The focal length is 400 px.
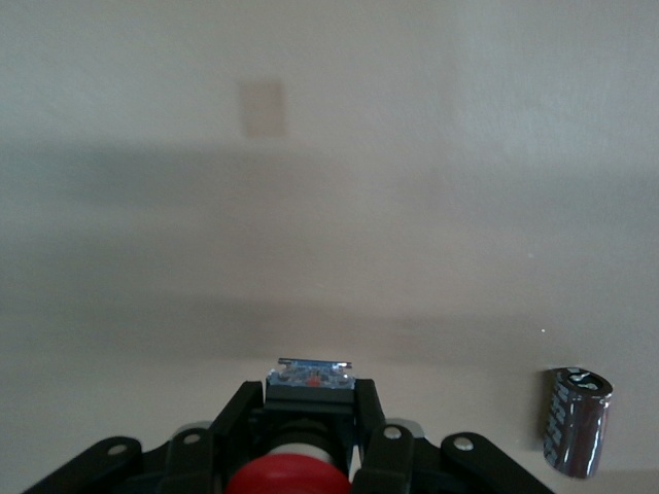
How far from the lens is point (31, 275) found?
0.761ft

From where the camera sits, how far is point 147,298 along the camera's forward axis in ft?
0.777

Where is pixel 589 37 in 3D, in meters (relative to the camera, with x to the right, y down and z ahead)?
(0.132, -0.110, 0.204)

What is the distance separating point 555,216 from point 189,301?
0.719 feet

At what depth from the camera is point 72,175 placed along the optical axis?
0.217m

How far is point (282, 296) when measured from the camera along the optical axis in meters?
0.238

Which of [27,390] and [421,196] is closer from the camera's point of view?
[421,196]

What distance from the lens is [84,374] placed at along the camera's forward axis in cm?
24.9

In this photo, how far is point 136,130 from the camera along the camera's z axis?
21.1 cm

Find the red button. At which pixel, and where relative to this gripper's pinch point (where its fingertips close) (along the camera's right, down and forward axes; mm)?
(285, 479), offset (-2, -4, -62)

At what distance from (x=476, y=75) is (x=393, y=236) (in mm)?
95

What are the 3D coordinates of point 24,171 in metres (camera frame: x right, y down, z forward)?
(-0.169, -0.044, 0.216)

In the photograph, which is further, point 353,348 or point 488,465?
point 353,348

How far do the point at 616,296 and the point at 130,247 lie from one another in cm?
29.2

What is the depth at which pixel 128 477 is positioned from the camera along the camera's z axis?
0.332 feet

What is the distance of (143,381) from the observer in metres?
0.251

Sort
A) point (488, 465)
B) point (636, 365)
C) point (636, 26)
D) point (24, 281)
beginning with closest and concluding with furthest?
1. point (488, 465)
2. point (636, 26)
3. point (24, 281)
4. point (636, 365)

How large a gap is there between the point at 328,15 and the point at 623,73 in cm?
15.7
